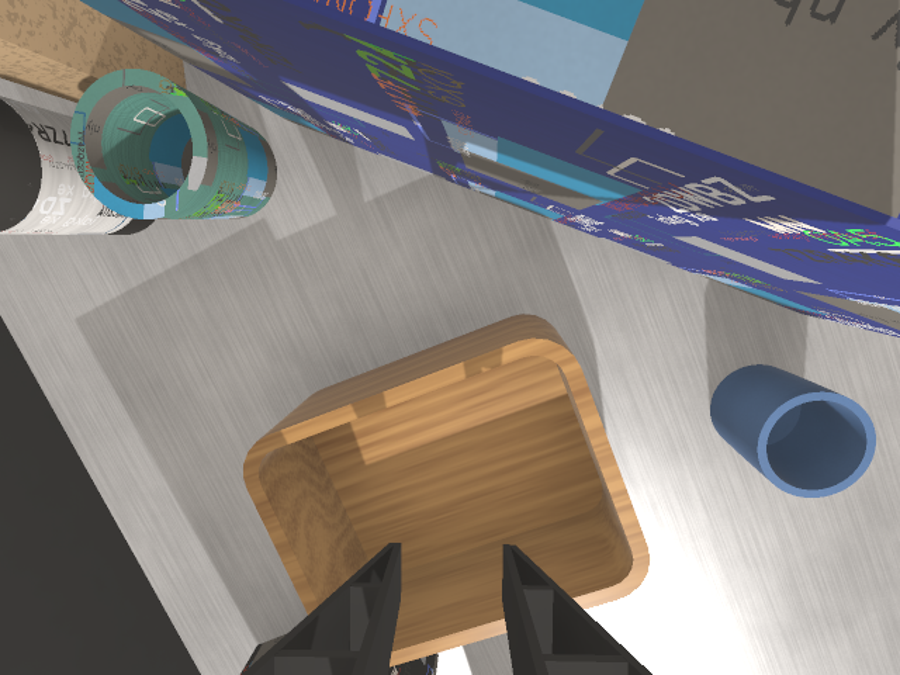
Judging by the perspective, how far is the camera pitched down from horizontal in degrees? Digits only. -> 79
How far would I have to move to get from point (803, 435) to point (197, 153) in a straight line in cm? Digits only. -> 24.4
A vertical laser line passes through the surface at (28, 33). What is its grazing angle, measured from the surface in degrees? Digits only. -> 0
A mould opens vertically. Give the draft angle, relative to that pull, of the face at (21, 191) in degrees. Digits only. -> 0
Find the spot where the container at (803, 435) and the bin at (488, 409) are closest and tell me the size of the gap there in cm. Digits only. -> 4.6
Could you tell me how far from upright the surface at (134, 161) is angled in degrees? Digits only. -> 2
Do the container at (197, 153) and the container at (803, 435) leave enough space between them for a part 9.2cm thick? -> Yes.
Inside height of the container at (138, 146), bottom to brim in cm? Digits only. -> 5.7
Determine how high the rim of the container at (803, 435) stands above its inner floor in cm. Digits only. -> 3.8
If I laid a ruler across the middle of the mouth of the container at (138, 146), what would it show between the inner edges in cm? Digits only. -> 3.5
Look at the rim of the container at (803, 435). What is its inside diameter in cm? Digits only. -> 3.2
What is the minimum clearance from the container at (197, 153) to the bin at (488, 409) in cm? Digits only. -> 7.8
